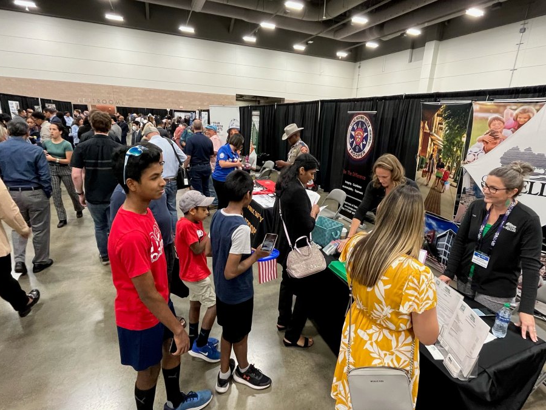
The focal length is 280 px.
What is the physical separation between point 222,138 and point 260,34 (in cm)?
640

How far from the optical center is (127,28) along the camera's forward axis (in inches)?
468

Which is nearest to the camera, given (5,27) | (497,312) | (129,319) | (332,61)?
(129,319)

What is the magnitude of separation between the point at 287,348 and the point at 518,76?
10.4 meters

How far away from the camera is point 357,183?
17.4 ft

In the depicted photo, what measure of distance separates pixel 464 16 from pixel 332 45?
6732 mm

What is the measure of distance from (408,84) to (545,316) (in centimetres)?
1145

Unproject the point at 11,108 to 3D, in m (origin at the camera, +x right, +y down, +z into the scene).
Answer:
(-8.31, -3.09, 9.52)

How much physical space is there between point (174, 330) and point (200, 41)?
560 inches

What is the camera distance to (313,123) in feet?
24.7

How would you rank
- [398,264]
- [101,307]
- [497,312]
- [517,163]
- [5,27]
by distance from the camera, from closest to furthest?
[398,264]
[497,312]
[517,163]
[101,307]
[5,27]

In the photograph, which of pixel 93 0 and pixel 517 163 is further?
pixel 93 0

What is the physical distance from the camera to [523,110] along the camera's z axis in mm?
2697

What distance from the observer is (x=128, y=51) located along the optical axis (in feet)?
39.6

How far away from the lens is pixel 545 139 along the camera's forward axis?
252 cm

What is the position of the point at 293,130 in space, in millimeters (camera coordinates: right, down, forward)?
(320, -1111, 4160)

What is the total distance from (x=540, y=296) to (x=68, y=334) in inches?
158

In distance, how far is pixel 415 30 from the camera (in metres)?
9.40

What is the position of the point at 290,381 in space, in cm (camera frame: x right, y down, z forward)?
(14, 134, 213)

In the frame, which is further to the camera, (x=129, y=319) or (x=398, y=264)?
(x=129, y=319)

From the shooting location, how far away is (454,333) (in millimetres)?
1270

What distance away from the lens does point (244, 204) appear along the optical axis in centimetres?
171
